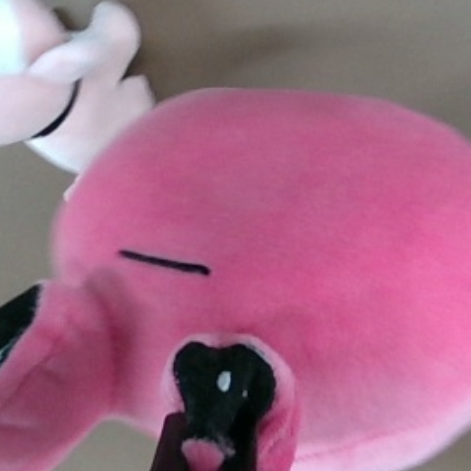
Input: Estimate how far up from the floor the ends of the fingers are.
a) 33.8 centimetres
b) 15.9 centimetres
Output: a)
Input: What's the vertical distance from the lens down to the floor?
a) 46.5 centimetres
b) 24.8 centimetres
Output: a)
